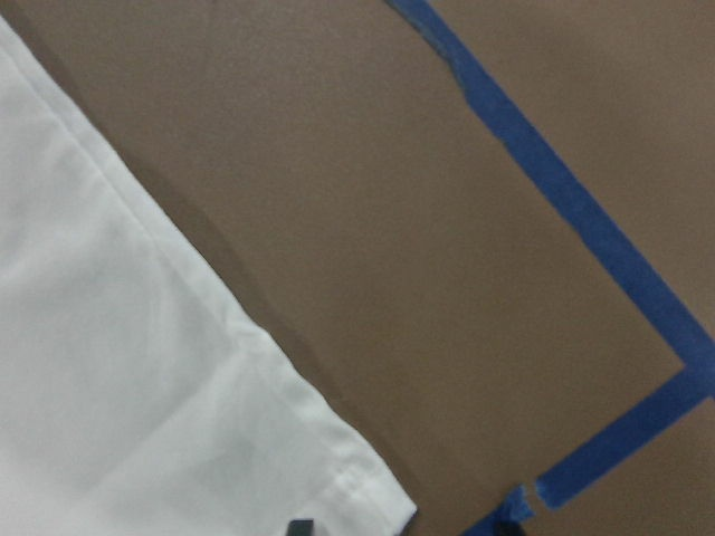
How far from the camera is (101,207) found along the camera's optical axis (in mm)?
161

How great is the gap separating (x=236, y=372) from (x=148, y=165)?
0.070 metres

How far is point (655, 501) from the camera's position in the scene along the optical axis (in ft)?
0.469

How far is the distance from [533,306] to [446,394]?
0.036 meters

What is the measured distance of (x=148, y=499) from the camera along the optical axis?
0.156 metres

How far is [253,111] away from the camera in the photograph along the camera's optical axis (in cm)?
15.8

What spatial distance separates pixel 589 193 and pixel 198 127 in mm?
118

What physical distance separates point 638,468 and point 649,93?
0.346 feet

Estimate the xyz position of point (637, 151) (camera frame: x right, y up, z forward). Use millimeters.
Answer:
(79, 33, 146)

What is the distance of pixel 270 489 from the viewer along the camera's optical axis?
0.154 metres

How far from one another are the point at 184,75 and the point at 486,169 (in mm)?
97

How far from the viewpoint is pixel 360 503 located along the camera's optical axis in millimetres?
151

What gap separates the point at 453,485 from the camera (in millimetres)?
150

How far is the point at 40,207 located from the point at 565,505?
0.595 ft

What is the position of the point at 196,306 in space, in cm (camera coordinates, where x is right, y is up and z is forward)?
(-4.9, -1.2, 15.6)

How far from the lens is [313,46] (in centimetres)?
15.7

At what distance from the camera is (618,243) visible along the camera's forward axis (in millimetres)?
146

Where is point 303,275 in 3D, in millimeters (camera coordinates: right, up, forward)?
(-17, -3, 156)
